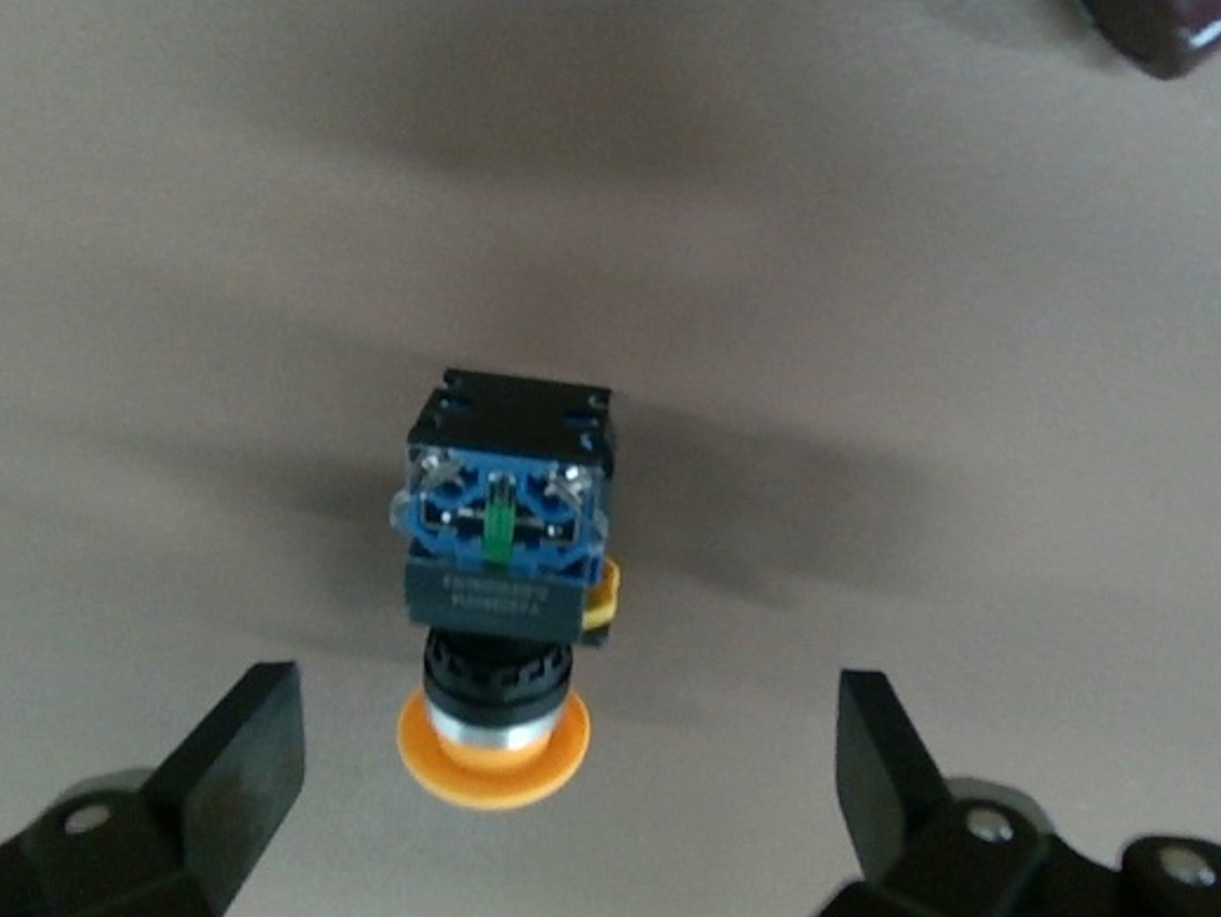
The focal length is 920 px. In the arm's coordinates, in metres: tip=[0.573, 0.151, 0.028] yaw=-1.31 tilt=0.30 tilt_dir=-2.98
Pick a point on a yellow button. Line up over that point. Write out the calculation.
Yellow button: at (498, 578)
Where the gripper would land: (582, 642)
Offset right in the image ≈ -0.013 m
Offset up in the image ≈ 0.021 m
Image right, in the arm's axes = (cos(yaw), sin(yaw)) = (cos(-1.31), sin(-1.31)) = (0.258, -0.966)
Image up, in the arm's axes = (-sin(yaw), cos(yaw)) = (0.966, 0.258)
Move = offset right × image right + offset up × image up = -0.013 × (0.258, -0.966) + 0.021 × (0.966, 0.258) = (0.017, 0.018) m
New position = tip + move = (0.573, 0.151) + (0.017, 0.018) = (0.590, 0.169) m
Distance to move = √(0.017² + 0.018²) = 0.025 m
Lined up already (within 0.02 m)? 0.025 ≥ 0.02, so no
